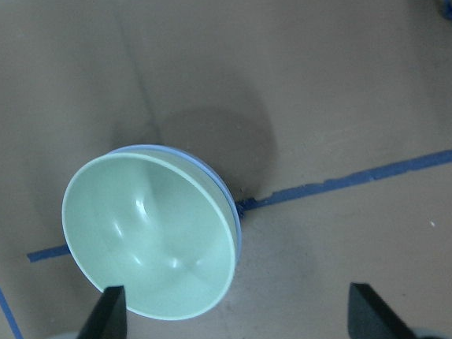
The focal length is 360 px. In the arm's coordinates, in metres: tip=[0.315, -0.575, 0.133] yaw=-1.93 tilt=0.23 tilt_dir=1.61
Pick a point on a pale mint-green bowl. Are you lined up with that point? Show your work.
Pale mint-green bowl: at (149, 224)
Where the gripper would land: (261, 198)
Gap right in the picture ~ -0.097 m
Gap up in the picture ~ -0.025 m
Picture right, in the arm's axes = (cos(yaw), sin(yaw)) = (cos(-1.93), sin(-1.93)) = (-0.352, -0.936)
Picture up, in the arm's axes = (-sin(yaw), cos(yaw)) = (0.936, -0.352)
Move = gap right * picture right + gap up * picture up = -0.097 * (-0.352, -0.936) + (-0.025) * (0.936, -0.352) = (0.011, 0.100) m
Goal = tip + move = (0.315, -0.575) + (0.011, 0.100) = (0.326, -0.475) m
Length of the move = sqrt(0.011**2 + 0.100**2) = 0.101 m
Lined up (within 0.02 m)? 0.101 >= 0.02, so no
